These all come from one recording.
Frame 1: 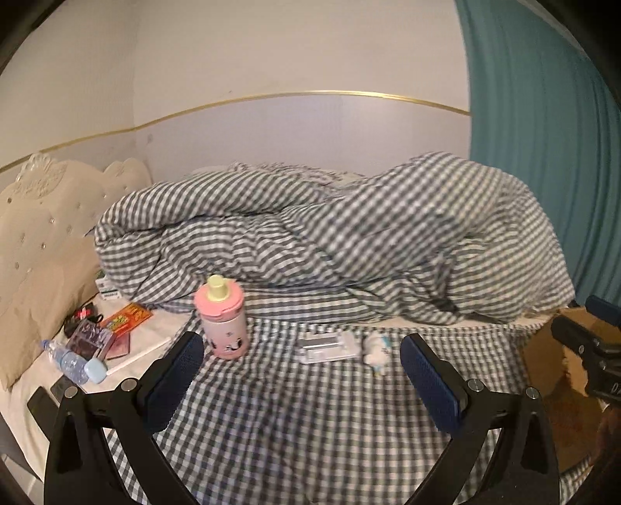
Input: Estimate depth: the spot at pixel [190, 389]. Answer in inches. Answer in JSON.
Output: {"answer_in": 13.1}
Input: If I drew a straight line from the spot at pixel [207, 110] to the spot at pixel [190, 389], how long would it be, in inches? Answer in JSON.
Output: {"answer_in": 53.9}
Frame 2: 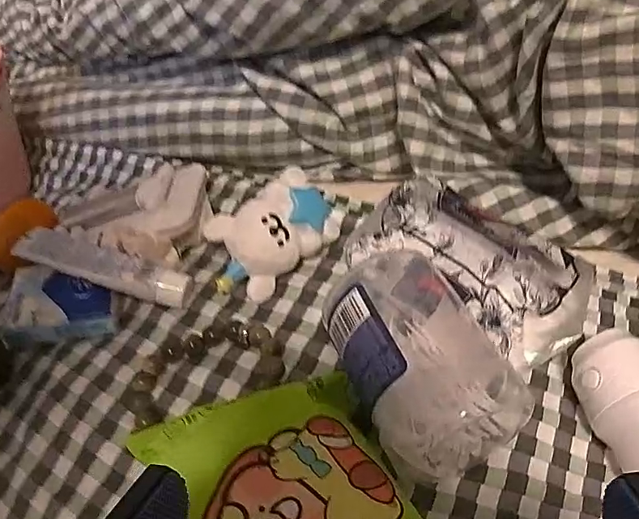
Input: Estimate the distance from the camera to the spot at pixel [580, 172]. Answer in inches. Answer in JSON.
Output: {"answer_in": 10.4}
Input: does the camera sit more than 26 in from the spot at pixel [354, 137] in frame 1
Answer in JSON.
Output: {"answer": true}
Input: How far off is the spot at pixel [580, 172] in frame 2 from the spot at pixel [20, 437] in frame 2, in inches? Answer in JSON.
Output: {"answer_in": 13.5}
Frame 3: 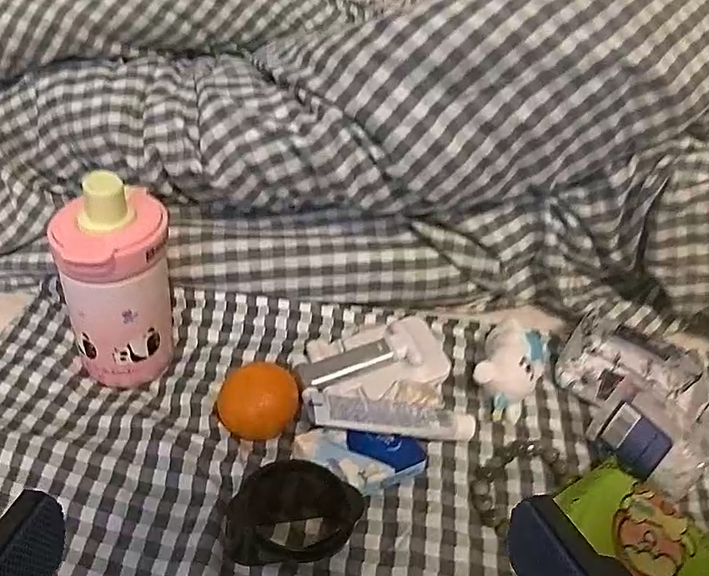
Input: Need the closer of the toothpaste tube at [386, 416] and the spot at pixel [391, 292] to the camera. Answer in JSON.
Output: {"answer": "toothpaste tube at [386, 416]"}
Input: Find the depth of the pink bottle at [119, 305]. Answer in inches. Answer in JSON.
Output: {"answer_in": 13.5}
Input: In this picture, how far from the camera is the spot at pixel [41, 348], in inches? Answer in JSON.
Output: {"answer_in": 15.6}
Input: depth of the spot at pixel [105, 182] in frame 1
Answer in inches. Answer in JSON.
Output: {"answer_in": 37.2}
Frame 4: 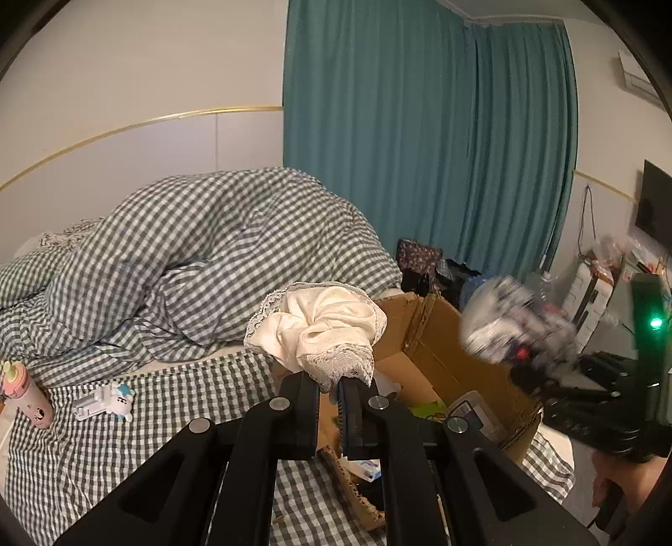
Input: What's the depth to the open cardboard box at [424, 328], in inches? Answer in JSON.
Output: {"answer_in": 17.2}
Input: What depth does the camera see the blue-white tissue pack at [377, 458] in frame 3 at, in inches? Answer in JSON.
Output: {"answer_in": 12.9}
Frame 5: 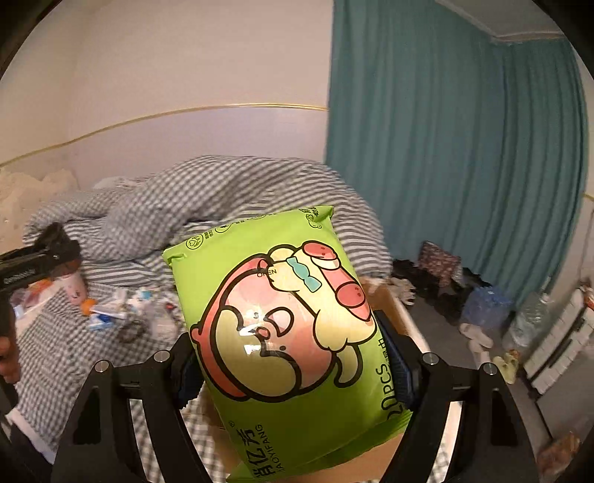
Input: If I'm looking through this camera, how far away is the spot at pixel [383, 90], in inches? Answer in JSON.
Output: {"answer_in": 45.2}
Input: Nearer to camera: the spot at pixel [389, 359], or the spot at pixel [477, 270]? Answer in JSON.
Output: {"answer": "spot at pixel [389, 359]"}
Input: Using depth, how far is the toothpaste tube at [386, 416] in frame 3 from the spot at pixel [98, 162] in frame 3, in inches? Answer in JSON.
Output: {"answer_in": 12.6}
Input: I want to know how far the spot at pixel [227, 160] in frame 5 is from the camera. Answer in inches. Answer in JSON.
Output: {"answer_in": 21.8}
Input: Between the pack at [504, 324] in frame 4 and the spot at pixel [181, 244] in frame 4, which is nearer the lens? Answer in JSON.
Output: {"answer": "pack at [504, 324] in frame 4"}
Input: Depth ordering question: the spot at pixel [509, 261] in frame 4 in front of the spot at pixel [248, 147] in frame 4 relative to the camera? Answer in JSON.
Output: {"answer": false}
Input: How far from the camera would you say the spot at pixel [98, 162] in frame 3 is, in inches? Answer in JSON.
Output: {"answer_in": 16.8}
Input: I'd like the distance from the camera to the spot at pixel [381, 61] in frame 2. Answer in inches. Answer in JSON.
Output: {"answer_in": 13.0}
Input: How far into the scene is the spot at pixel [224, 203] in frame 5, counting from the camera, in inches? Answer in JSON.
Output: {"answer_in": 21.8}
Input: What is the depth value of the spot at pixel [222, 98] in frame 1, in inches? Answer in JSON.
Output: {"answer_in": 41.0}
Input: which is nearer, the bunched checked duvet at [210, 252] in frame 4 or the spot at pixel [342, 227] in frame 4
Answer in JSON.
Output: {"answer": "bunched checked duvet at [210, 252] in frame 4"}
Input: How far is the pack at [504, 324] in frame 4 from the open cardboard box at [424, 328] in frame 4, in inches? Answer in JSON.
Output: {"answer_in": 11.5}
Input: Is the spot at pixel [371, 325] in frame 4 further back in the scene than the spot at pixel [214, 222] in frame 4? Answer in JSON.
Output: {"answer": false}
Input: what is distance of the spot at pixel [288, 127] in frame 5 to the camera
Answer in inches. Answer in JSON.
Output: {"answer_in": 47.7}
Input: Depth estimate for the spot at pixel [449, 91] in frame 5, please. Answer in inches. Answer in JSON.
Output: {"answer_in": 44.0}
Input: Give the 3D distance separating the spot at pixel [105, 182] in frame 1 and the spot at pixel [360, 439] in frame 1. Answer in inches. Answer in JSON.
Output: {"answer_in": 60.6}
